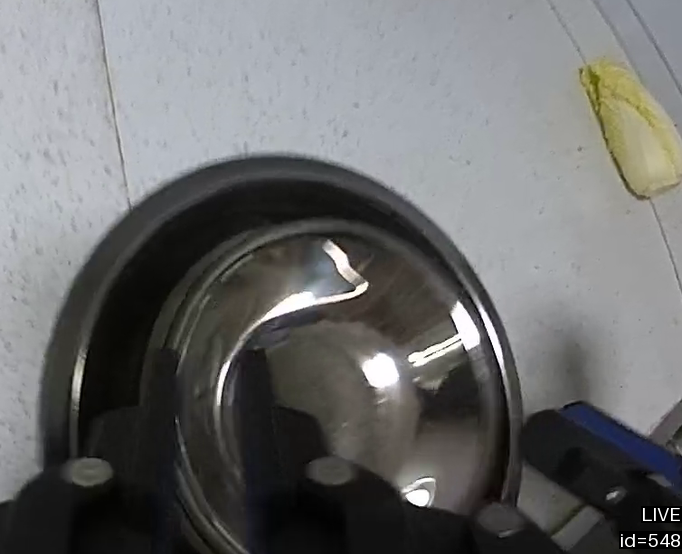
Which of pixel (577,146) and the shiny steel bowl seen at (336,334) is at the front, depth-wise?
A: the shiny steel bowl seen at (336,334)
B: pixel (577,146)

A

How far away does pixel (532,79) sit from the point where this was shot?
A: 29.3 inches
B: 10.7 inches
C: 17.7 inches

C

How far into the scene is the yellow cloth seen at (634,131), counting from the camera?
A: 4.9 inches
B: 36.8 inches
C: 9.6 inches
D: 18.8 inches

D

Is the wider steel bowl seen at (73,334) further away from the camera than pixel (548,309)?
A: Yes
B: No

B

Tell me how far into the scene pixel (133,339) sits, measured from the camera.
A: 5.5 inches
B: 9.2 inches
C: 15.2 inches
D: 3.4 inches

A

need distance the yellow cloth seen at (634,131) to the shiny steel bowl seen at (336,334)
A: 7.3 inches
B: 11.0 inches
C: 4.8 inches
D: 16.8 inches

D

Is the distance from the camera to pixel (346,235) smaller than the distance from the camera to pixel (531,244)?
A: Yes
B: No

A

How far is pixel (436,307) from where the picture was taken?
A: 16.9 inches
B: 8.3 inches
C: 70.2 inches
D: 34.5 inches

B

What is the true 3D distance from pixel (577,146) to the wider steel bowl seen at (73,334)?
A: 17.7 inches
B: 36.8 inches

A

